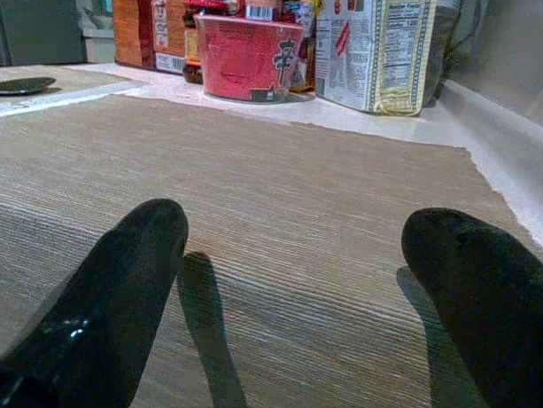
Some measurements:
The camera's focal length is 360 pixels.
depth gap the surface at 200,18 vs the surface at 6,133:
15.7 cm
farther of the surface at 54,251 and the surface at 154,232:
the surface at 54,251
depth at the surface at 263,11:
39.4 cm
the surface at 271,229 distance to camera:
13.9 cm
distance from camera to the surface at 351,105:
41.4 cm
